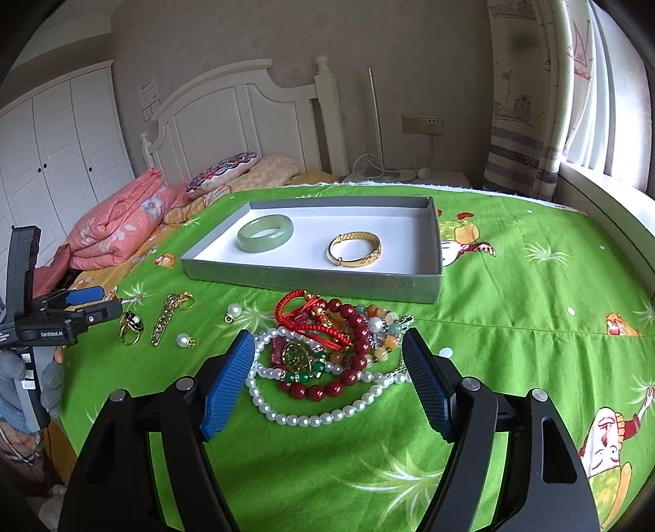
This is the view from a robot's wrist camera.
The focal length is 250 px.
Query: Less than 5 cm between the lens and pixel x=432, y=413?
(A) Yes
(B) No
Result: B
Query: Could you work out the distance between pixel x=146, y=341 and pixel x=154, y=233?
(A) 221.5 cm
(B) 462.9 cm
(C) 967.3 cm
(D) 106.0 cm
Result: D
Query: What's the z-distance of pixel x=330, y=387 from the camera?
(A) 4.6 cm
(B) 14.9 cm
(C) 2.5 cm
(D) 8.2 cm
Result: B
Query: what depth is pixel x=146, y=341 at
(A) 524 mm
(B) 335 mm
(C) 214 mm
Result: C
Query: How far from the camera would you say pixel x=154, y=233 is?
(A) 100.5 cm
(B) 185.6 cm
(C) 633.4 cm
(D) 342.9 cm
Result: A
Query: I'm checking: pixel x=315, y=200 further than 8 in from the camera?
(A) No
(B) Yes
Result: B
